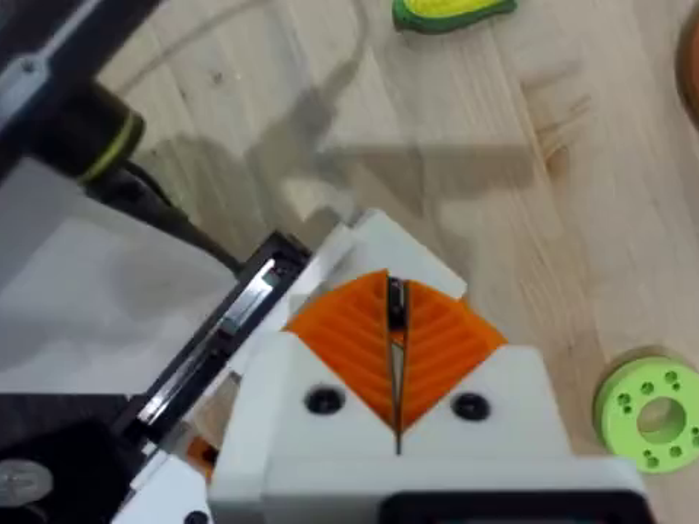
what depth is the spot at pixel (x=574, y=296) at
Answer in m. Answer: 0.39 meters.
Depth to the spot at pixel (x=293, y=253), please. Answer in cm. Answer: 21 centimeters.
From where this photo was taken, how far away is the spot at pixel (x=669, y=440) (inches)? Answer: 15 inches.
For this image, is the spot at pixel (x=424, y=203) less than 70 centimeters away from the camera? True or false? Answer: True.
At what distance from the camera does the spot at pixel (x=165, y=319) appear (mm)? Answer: 186 millimeters.
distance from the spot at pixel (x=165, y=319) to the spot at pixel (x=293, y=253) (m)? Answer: 0.05 meters.
